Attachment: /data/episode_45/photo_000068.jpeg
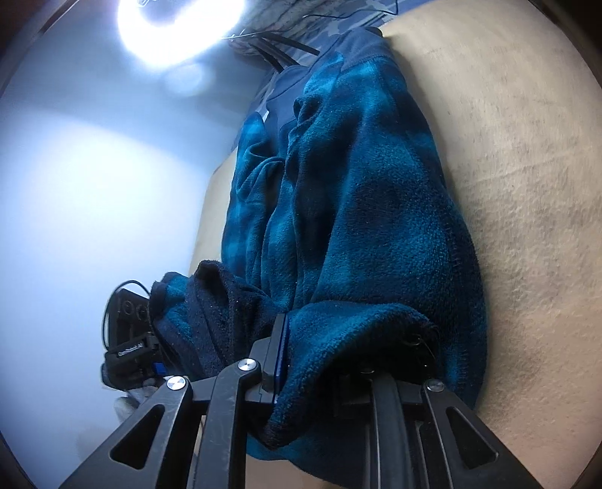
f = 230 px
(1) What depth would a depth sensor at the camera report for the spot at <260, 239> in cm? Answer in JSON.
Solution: {"result_cm": 21.9}
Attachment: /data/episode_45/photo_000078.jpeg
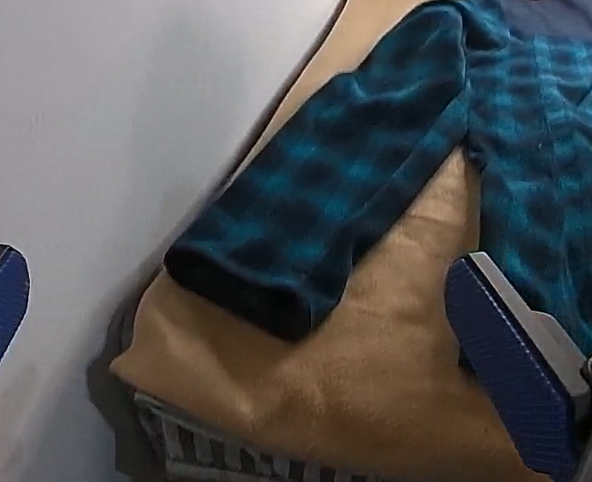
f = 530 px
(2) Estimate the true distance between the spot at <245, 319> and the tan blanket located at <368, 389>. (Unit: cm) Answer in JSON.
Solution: {"result_cm": 9.1}
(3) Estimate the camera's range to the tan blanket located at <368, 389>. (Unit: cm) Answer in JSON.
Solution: {"result_cm": 31.4}
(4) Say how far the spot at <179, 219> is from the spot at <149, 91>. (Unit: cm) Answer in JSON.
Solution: {"result_cm": 11.2}
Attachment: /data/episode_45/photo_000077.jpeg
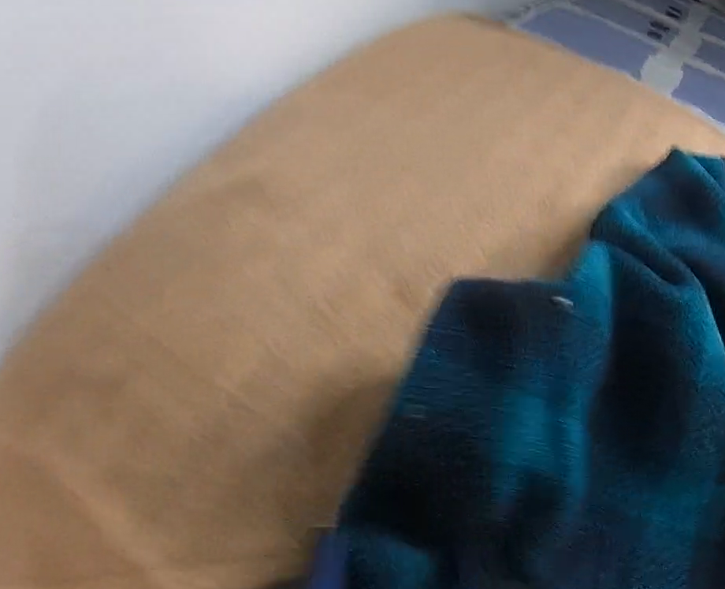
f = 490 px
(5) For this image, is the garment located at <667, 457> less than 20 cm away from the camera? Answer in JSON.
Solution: {"result": true}
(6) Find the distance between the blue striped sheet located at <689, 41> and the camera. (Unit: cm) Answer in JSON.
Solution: {"result_cm": 33.7}
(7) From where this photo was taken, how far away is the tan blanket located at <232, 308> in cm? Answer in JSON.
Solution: {"result_cm": 16.0}
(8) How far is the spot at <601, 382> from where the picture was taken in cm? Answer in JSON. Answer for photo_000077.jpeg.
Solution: {"result_cm": 12.2}
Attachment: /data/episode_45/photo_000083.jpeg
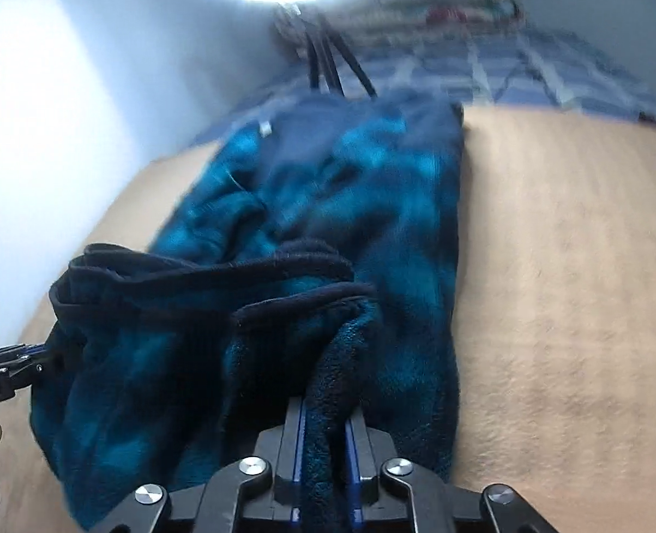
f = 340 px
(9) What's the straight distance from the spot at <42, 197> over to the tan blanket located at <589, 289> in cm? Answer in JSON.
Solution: {"result_cm": 68.6}
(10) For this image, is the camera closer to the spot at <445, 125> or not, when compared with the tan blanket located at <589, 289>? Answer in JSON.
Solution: {"result": false}
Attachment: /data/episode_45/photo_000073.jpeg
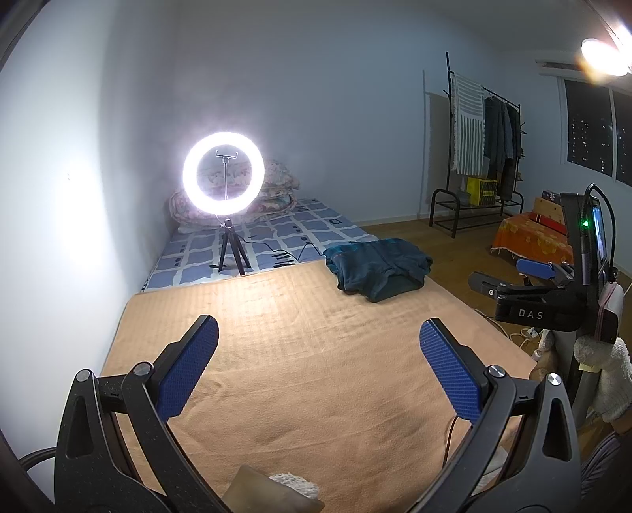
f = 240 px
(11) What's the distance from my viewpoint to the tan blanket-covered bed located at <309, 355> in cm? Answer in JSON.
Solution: {"result_cm": 48.8}
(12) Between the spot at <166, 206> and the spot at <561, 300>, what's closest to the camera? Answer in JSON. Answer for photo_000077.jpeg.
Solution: {"result": "spot at <561, 300>"}
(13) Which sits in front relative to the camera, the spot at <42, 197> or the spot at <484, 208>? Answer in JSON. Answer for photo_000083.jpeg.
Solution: {"result": "spot at <484, 208>"}
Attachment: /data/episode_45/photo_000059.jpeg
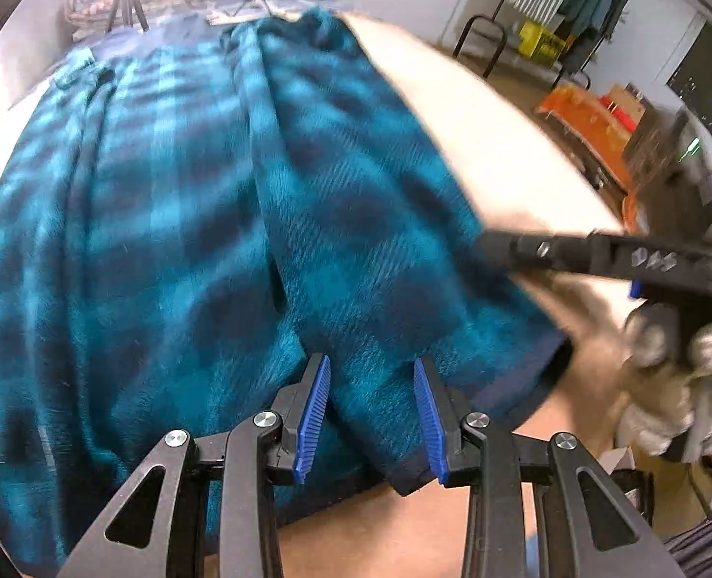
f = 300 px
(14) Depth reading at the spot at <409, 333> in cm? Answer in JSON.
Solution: {"result_cm": 12.9}
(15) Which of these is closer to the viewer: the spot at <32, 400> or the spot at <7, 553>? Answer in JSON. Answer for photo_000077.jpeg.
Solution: {"result": "spot at <7, 553>"}
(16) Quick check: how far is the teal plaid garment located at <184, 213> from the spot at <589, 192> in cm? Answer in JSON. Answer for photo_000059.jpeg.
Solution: {"result_cm": 44.2}
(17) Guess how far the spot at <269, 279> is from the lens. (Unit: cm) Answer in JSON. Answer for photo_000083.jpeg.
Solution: {"result_cm": 13.9}
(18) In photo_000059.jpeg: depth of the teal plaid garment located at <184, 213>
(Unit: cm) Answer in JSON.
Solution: {"result_cm": 13.8}
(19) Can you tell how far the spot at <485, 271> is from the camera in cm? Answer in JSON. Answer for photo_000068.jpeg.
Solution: {"result_cm": 9.8}
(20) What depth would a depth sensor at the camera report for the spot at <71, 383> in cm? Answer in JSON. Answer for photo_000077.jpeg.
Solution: {"result_cm": 15.3}
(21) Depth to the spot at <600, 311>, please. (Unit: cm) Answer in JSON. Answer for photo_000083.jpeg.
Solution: {"result_cm": 16.1}
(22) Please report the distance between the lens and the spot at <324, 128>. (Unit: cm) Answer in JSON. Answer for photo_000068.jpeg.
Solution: {"result_cm": 15.1}
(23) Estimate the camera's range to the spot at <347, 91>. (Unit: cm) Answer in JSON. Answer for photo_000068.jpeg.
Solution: {"result_cm": 14.7}
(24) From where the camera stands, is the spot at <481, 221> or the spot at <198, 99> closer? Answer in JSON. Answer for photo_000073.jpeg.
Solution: {"result": "spot at <198, 99>"}
